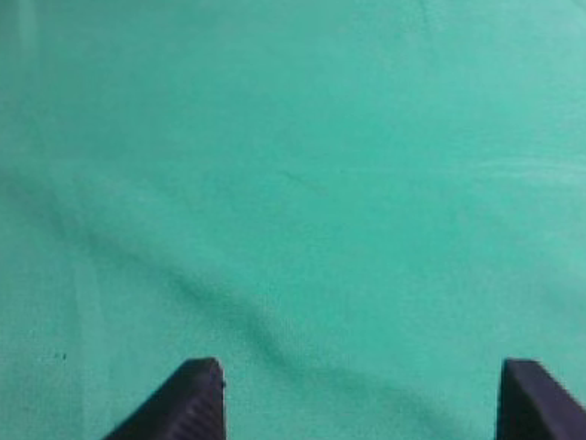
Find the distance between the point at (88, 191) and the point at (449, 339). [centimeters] I'd say 16.9 cm.
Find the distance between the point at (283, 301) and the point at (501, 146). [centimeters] I'd say 14.7 cm.
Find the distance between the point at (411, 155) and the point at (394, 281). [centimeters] I'd say 8.8 cm.
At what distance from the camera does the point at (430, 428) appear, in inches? Somewhere near 9.1 in.
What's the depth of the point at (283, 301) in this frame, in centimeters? Looks like 27.5 cm.
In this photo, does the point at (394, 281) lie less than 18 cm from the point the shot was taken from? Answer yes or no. no
